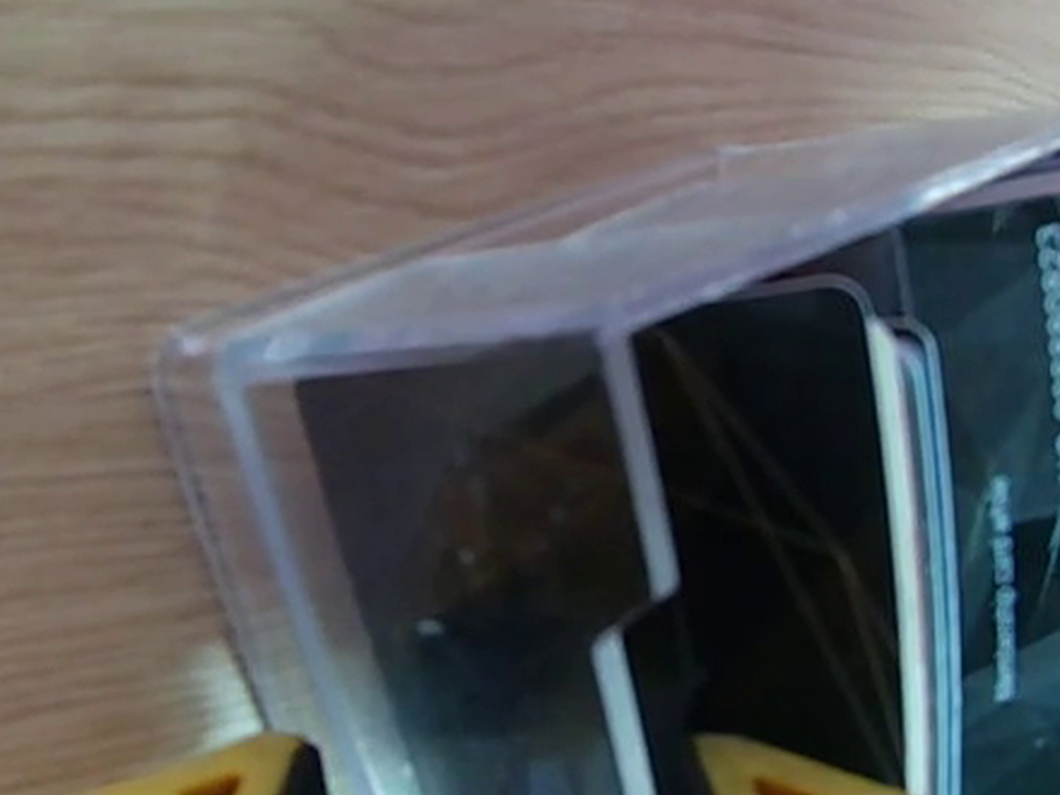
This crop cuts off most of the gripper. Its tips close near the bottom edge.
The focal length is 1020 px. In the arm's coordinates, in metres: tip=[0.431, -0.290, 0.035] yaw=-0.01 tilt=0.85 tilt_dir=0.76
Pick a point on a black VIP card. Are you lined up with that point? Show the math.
Black VIP card: at (1010, 273)
Where the gripper would land if lowered straight down: (506, 775)
Error right in the picture ≈ 0.035 m
Error up in the picture ≈ 0.049 m
Picture right, in the arm's axes = (cos(yaw), sin(yaw)) = (cos(-0.01), sin(-0.01)) = (1.000, -0.010)
Picture up, in the arm's axes = (-sin(yaw), cos(yaw)) = (0.010, 1.000)
Move = error right × picture right + error up × picture up = 0.035 × (1.000, -0.010) + 0.049 × (0.010, 1.000) = (0.035, 0.049) m
Goal = tip + move = (0.431, -0.290) + (0.035, 0.049) = (0.466, -0.241) m
Distance to move = √(0.035² + 0.049²) = 0.060 m
Lined up (within 0.02 m)? 0.060 ≥ 0.02, so no
